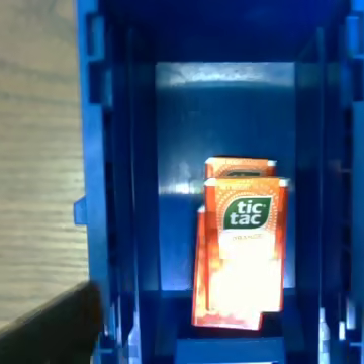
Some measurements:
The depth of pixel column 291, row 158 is 185 mm.
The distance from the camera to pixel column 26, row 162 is 209 mm.
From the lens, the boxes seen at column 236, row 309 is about 157 mm away.
